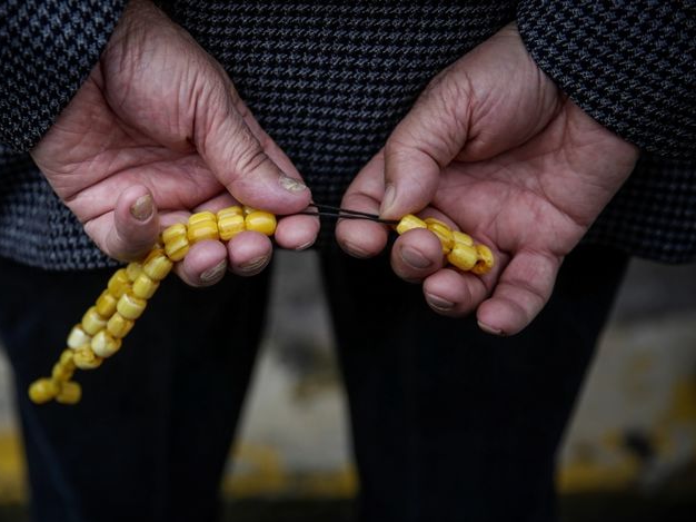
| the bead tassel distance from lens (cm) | 58.0 |
